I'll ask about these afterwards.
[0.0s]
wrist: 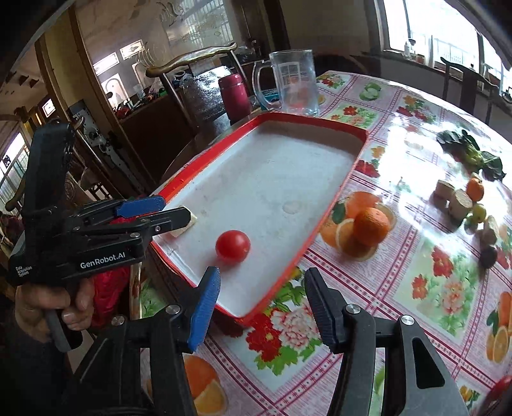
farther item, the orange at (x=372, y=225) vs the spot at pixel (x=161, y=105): the spot at pixel (x=161, y=105)
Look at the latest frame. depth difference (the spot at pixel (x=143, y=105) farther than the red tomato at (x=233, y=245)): 68 cm
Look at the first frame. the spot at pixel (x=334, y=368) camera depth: 11 cm
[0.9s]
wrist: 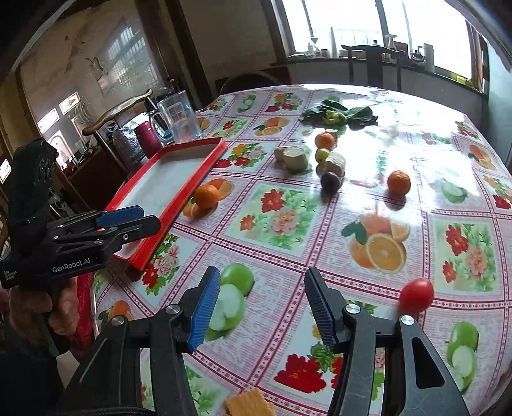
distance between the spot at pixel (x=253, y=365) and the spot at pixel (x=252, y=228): 15 cm
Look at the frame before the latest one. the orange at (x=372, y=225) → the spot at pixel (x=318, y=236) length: 6 cm
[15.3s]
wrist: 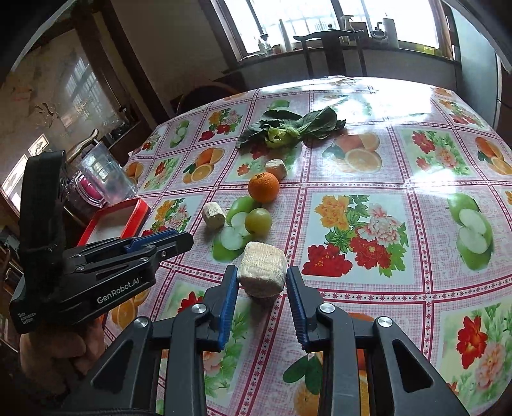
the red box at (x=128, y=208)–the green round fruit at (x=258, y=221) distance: 28 cm
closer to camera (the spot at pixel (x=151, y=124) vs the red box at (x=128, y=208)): the red box at (x=128, y=208)
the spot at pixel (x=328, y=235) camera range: 17 cm
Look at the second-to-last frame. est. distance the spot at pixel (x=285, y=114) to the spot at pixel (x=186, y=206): 33 cm
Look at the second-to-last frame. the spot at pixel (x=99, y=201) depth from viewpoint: 100 cm
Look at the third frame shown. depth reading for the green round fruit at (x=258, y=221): 18 cm
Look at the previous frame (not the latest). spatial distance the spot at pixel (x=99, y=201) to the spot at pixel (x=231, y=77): 159 cm
